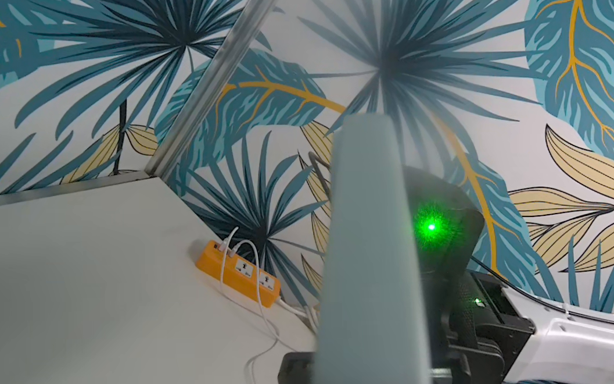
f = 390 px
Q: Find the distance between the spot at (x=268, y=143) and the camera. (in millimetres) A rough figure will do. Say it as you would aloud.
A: eight hundred twenty-six millimetres
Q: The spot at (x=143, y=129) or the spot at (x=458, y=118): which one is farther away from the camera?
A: the spot at (x=143, y=129)
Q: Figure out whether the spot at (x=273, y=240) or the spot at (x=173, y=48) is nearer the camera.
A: the spot at (x=173, y=48)
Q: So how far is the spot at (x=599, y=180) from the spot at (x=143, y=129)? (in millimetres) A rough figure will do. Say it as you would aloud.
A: eight hundred forty-two millimetres
